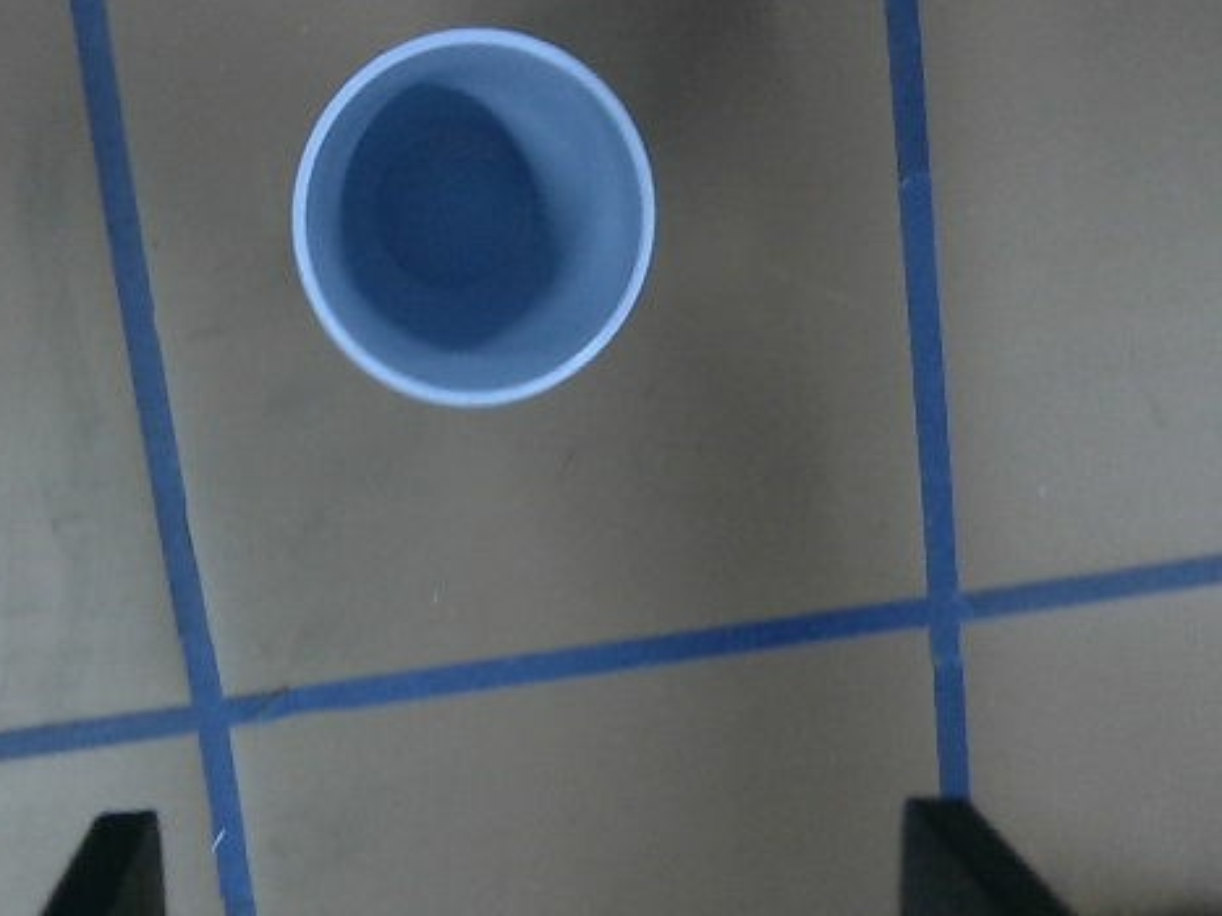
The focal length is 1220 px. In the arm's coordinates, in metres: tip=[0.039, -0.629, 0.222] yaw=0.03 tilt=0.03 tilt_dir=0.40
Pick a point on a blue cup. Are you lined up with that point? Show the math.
Blue cup: at (472, 223)
Where the gripper would land: (453, 509)
Offset right in the image ≈ 0.008 m
Offset up in the image ≈ 0.088 m
Image right, in the arm's axes = (cos(yaw), sin(yaw)) = (cos(0.03), sin(0.03)) = (1.000, 0.030)
Image up, in the arm's axes = (-sin(yaw), cos(yaw)) = (-0.030, 1.000)
Move = offset right × image right + offset up × image up = 0.008 × (1.000, 0.030) + 0.088 × (-0.030, 1.000) = (0.005, 0.088) m
New position = tip + move = (0.039, -0.629) + (0.005, 0.088) = (0.044, -0.541) m
Distance to move = √(0.005² + 0.088²) = 0.088 m
Lined up (within 0.02 m)? 0.088 ≥ 0.02, so no
